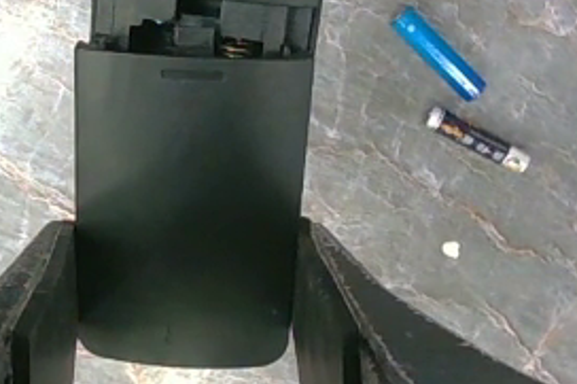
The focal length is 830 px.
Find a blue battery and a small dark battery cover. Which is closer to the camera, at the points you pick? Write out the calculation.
Blue battery: pixel (410, 26), depth ~ 31.2 cm
Small dark battery cover: pixel (189, 170), depth ~ 13.6 cm
Comparison: 13.6 < 31.2
Closer to the camera: small dark battery cover
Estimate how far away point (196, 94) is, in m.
0.133
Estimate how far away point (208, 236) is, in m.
0.139
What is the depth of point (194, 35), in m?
0.135
